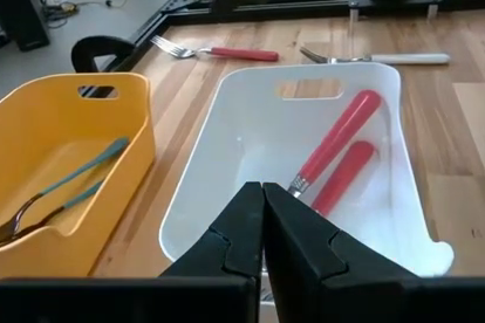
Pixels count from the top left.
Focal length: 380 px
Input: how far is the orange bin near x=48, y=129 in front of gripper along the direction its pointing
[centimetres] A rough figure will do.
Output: 27
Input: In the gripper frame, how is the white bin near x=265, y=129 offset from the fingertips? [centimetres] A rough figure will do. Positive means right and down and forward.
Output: 2, 6, 23
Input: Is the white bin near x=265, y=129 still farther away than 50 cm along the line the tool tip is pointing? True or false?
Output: false
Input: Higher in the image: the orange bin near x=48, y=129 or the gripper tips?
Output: the orange bin near x=48, y=129
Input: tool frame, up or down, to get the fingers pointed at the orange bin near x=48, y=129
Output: down
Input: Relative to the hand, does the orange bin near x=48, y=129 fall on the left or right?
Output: left
